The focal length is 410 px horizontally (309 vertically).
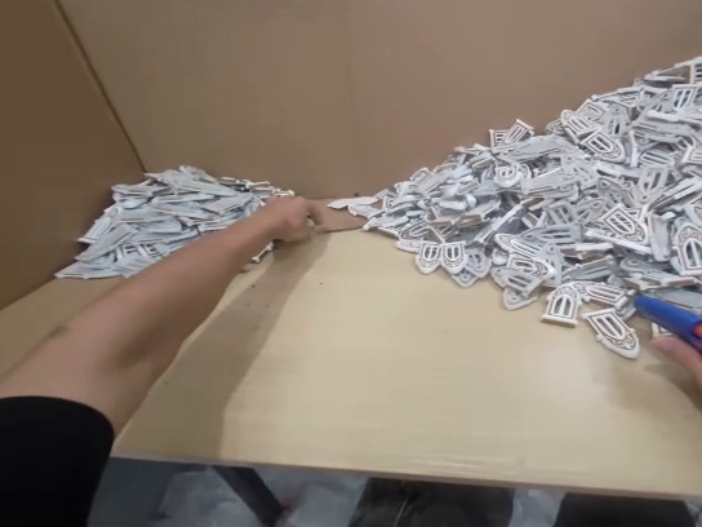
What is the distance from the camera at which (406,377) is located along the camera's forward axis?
39.0 centimetres

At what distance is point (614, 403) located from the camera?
1.056ft

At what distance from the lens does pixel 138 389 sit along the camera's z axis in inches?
11.63

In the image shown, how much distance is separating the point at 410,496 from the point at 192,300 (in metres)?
0.318

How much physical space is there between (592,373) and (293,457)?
0.879ft

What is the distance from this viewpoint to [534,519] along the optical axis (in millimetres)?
764

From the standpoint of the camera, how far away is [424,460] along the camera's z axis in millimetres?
315

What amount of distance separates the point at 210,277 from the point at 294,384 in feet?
0.490

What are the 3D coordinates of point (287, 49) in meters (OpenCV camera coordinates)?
(-0.095, -0.446, 0.649)

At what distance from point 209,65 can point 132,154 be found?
22.4 centimetres

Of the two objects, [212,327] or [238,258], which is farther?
[212,327]

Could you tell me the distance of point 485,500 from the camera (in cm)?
40.2

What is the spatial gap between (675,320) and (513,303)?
0.174 metres

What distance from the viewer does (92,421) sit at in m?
0.259

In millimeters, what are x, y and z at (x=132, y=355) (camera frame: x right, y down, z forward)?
(-129, 74, 297)

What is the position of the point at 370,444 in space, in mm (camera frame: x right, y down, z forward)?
(19, 184, 334)

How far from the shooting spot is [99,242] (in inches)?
25.46

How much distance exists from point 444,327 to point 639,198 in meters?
0.327

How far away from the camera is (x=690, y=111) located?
17.58 inches
